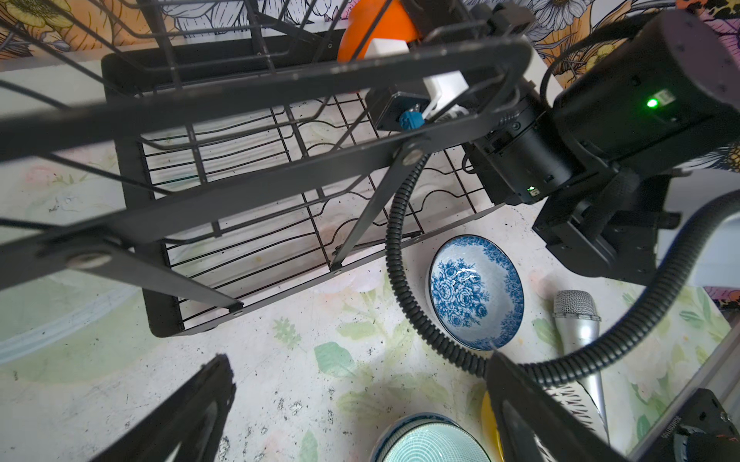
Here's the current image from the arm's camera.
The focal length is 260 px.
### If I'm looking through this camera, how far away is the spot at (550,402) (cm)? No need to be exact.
7 centimetres or so.

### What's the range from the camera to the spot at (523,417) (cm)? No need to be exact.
Maybe 8 centimetres.

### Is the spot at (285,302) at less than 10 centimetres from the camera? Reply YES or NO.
NO

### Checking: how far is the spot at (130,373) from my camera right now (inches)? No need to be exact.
10 inches from the camera.

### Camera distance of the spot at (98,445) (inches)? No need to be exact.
Roughly 9 inches.

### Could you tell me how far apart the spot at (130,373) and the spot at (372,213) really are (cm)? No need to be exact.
Looks like 28 centimetres.

